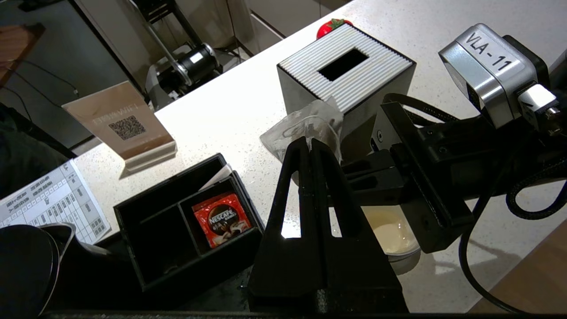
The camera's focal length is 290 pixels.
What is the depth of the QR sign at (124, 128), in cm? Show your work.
True span ≈ 4.4 cm
Edges: (115, 132), (140, 123)
Span in the image = √((140 - 115)² + (132 - 123)²) = 27 px
Distance = focal length × true span / span in the image = 290 × 4.4 / 27 = 47.3 cm
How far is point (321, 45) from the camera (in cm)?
41.1
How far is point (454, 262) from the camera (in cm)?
38.3
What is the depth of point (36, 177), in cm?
70.0
